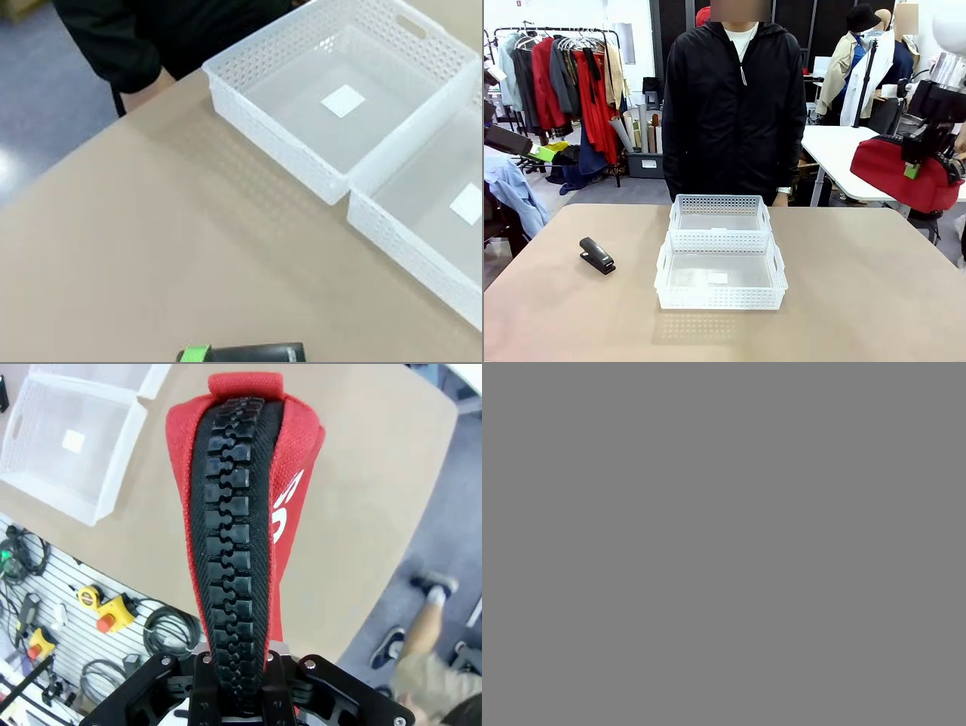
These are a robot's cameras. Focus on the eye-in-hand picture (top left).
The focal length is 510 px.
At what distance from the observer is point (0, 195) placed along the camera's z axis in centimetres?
165.0

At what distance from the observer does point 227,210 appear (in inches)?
21.51

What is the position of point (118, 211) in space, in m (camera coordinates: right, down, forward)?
(-0.135, 0.032, 0.545)

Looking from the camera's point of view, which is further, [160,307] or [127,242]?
[127,242]

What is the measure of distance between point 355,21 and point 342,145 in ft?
0.741

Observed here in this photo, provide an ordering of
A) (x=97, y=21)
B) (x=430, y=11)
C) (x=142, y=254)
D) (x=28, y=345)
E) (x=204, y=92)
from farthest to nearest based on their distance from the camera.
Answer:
(x=430, y=11) > (x=204, y=92) > (x=97, y=21) > (x=142, y=254) > (x=28, y=345)

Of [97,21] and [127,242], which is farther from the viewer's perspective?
[97,21]

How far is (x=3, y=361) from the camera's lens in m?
0.450

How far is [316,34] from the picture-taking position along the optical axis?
673mm

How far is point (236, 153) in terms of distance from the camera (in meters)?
0.589

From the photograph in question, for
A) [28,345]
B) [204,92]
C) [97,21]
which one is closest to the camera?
[28,345]

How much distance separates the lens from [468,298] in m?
0.441

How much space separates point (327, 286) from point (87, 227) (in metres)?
0.262

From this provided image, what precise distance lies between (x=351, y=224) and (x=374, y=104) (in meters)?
0.184

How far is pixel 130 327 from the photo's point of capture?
0.474 m

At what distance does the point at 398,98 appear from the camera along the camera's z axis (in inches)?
25.29

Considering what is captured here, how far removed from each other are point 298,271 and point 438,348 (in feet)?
0.536

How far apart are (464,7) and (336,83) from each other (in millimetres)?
327

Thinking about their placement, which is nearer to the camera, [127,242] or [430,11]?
[127,242]

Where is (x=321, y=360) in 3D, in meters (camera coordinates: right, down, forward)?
(0.074, 0.170, 0.458)

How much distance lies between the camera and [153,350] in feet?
1.517

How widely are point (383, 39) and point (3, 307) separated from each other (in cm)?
59.5

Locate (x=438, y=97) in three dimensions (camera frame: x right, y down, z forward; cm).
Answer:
(22.4, -9.9, 54.8)
